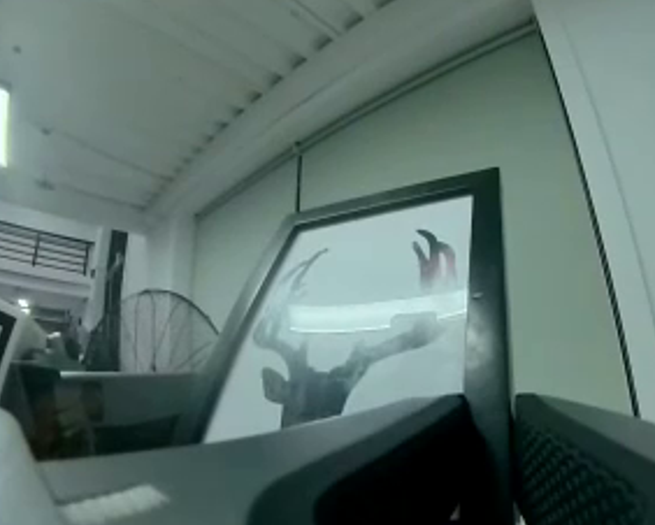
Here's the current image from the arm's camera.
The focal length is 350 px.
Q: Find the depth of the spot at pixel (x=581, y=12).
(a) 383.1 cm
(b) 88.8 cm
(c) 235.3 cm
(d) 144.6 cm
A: b
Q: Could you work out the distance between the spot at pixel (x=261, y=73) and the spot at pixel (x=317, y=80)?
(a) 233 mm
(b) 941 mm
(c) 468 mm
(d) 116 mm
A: c
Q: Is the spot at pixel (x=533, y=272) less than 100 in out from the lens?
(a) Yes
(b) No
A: a
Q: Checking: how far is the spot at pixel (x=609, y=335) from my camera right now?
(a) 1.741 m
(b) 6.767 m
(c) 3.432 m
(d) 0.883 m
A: d
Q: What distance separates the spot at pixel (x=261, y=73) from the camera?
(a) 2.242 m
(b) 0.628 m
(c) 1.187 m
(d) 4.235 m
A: a
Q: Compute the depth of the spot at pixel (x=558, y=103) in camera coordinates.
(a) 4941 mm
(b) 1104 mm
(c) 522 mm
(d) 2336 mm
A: b
